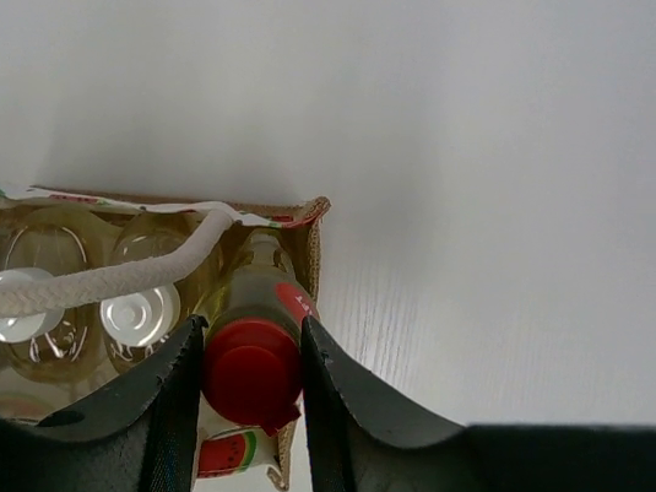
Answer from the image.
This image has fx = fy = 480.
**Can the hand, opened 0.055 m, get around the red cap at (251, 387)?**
Yep

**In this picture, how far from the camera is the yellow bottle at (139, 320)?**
About 0.19 m

